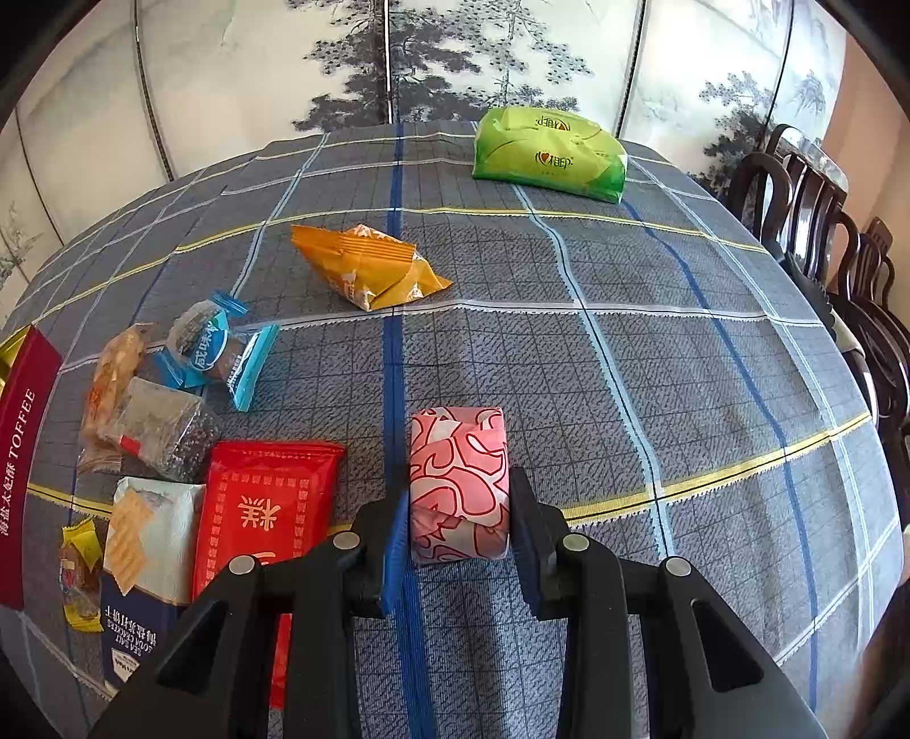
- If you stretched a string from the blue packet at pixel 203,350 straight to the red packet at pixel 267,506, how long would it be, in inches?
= 3.1
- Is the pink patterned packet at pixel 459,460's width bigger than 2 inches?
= no
